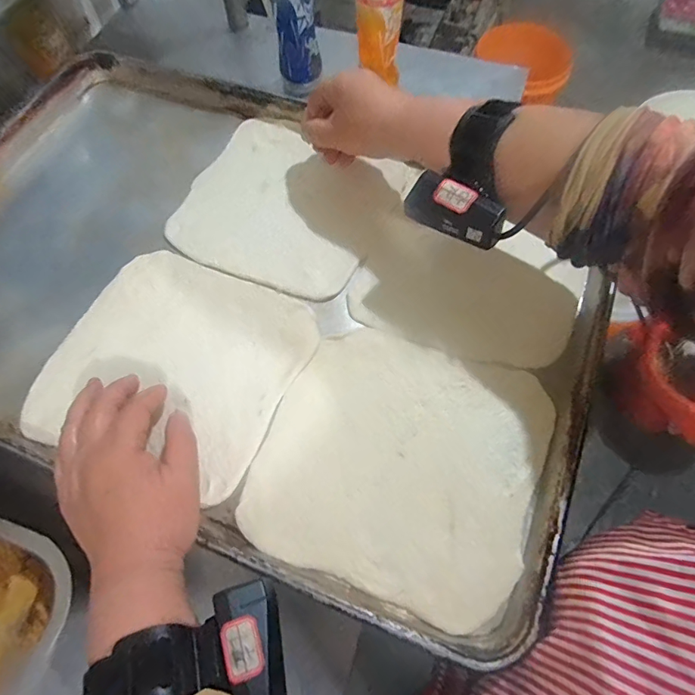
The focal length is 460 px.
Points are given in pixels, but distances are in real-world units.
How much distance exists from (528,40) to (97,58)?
4.650 feet

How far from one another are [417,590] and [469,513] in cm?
6.2

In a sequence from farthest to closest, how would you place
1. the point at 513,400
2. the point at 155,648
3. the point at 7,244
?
the point at 7,244
the point at 513,400
the point at 155,648

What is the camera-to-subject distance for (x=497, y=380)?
1.187ft

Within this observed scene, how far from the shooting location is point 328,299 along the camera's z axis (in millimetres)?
394

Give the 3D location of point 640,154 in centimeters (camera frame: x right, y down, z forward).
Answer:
(16.3, -10.7, 25.4)

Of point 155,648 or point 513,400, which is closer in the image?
point 155,648

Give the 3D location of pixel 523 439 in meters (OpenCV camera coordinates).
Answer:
(0.132, 0.069, 0.341)

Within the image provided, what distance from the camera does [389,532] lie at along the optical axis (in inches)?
12.60

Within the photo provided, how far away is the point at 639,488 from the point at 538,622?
120.0 centimetres

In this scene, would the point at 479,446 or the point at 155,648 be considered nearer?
the point at 155,648

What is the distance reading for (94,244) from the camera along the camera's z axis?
449 mm

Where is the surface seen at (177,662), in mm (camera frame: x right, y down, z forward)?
(-89, 165, 238)

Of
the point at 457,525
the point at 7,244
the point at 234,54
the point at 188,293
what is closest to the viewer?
the point at 457,525

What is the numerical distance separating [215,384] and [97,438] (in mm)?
96

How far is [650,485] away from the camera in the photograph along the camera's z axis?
122.5 cm

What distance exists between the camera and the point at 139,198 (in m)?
0.46

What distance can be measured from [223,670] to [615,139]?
363mm

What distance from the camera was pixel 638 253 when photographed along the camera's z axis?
27.3 cm

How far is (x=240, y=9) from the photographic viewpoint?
824 millimetres

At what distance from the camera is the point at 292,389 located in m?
0.36

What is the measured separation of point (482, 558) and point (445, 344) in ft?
0.52

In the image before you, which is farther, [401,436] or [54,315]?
[54,315]
